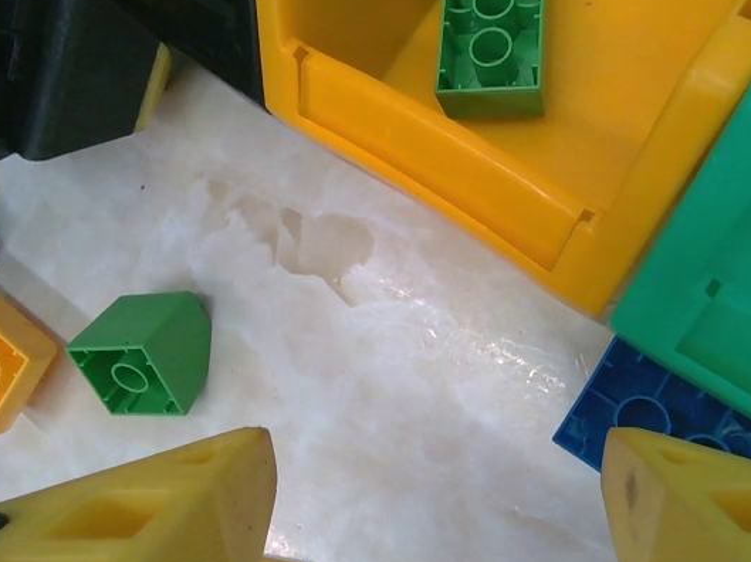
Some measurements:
Input: If the blue lego at 629,392 drifted to the left in the image and the green lego at 490,44 didn't move, would the two get closer horizontally?
Output: Yes.
Input: Looking from the camera, where would a wedge on the blue lego at 629,392 stop it from drifting sideways into the green lego at 490,44, left or right?
Output: Left.
